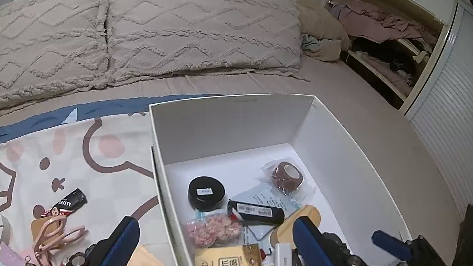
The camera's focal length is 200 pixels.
Does the brown tape roll located at (286, 176) measure less than 0.8 in from side to side? no
Distance of the brown tape roll located at (286, 176) from the lens? [inches] approximately 11.1 in
How far would I have to move to get from the brown tape roll located at (286, 176) to the white box located at (224, 138) in a straight line? [inches] approximately 4.3 in
